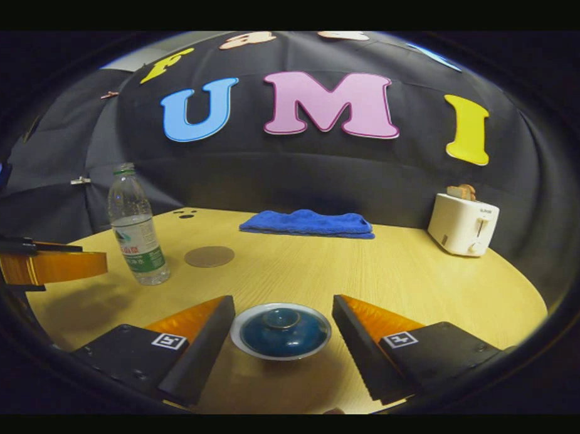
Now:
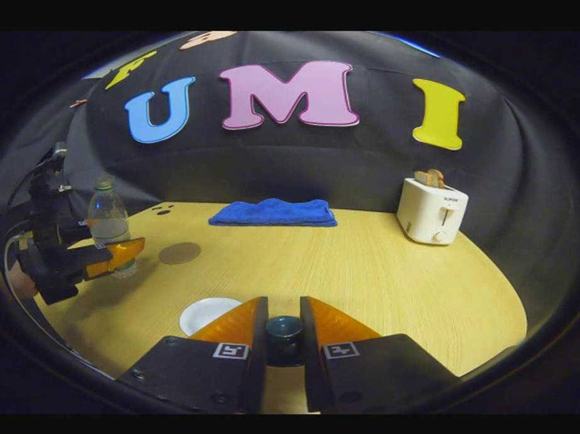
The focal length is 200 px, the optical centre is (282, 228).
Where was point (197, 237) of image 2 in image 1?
[227, 241]
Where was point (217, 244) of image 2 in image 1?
[252, 249]
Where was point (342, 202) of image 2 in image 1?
[375, 217]
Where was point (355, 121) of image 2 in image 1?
[395, 134]
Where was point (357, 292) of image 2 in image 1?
[412, 298]
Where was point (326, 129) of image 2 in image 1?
[367, 140]
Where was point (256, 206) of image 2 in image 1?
[289, 216]
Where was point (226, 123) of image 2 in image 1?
[269, 127]
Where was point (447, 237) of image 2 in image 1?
[481, 248]
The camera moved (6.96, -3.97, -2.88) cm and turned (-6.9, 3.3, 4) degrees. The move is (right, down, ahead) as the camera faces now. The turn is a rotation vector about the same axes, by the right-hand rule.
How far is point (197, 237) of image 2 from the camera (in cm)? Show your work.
In image 1: (227, 241)
Lens distortion: too large to triangulate
Depth by eye ≈ 50.7 cm
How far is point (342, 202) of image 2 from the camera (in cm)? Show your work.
In image 1: (375, 217)
Lens distortion: too large to triangulate
Depth by eye ≈ 63.6 cm
